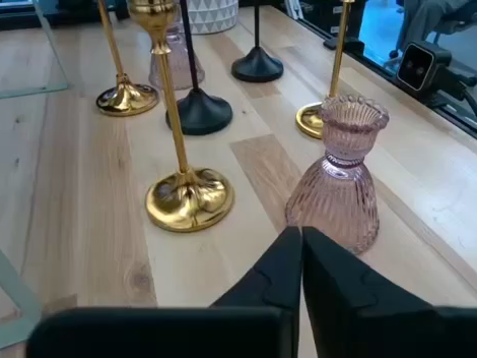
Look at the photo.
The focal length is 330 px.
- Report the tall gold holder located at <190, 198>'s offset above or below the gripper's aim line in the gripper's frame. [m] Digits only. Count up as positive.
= -0.034
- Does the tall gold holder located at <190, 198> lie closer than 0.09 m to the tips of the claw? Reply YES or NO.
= NO
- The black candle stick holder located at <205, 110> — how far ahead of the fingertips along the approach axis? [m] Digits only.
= 0.239
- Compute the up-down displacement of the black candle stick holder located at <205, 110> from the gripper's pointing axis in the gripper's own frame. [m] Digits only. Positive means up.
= 0.015
